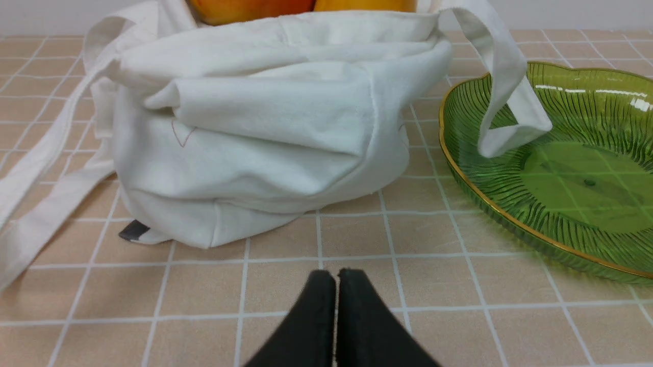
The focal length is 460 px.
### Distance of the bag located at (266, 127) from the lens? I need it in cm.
18.8 cm

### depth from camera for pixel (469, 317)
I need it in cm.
26.7 cm

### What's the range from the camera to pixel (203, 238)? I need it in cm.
27.5 cm

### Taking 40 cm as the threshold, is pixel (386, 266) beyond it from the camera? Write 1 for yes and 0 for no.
0

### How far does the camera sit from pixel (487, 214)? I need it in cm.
30.9 cm

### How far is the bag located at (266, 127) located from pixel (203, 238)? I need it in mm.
114 mm

